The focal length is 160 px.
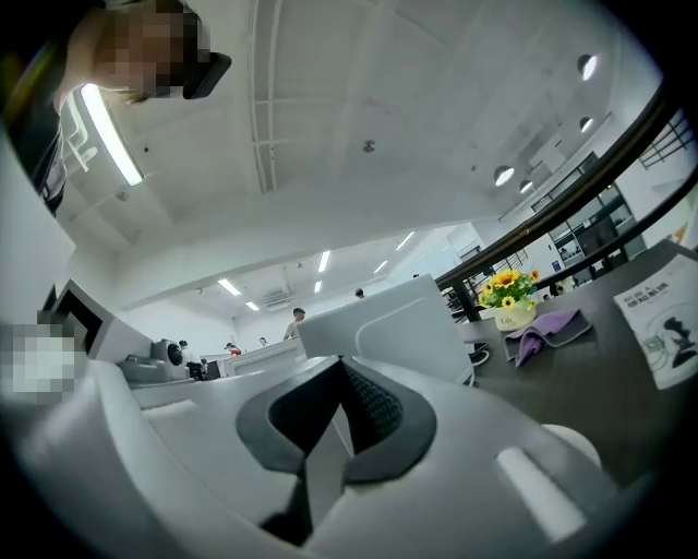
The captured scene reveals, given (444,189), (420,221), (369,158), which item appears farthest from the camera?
(444,189)

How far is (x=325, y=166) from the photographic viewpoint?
2.540m

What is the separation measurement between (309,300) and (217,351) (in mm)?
3308

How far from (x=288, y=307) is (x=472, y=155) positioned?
22.643ft

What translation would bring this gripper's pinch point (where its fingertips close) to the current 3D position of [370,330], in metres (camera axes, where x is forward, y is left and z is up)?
(0.145, -0.047, -0.032)

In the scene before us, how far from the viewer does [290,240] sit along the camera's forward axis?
2.260 m

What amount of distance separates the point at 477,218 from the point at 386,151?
3.068 meters

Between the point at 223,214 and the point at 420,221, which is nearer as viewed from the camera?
the point at 223,214

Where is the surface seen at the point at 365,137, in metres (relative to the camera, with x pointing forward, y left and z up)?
(2.166, -0.335, 2.226)

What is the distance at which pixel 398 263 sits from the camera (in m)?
5.894

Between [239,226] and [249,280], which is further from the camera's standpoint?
[249,280]

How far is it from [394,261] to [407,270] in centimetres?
57.5

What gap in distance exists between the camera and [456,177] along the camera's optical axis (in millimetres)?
3559

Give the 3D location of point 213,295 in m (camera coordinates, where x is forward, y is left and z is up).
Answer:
(3.890, 3.688, -0.532)

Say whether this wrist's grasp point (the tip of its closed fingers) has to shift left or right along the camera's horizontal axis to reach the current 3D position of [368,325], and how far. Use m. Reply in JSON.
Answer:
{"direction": "right", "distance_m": 0.044}

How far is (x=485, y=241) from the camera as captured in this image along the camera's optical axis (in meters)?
3.820

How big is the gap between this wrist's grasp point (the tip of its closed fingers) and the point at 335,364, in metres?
0.009

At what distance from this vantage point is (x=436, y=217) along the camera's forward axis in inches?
123.27

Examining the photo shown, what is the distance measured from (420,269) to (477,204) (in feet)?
8.934

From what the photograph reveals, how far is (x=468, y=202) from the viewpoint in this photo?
362.9cm

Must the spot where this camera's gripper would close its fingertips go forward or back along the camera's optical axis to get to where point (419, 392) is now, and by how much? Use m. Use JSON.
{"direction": "back", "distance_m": 0.048}

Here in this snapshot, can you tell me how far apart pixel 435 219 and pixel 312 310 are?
462.0cm

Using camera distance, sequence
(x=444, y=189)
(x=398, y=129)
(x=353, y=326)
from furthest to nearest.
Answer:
(x=444, y=189) > (x=398, y=129) > (x=353, y=326)

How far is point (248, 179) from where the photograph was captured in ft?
6.889

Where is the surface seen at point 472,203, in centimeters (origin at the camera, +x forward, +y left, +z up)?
(368.1, -353.9, 201.5)

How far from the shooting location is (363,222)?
104.04 inches

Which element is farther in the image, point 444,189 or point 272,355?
point 444,189
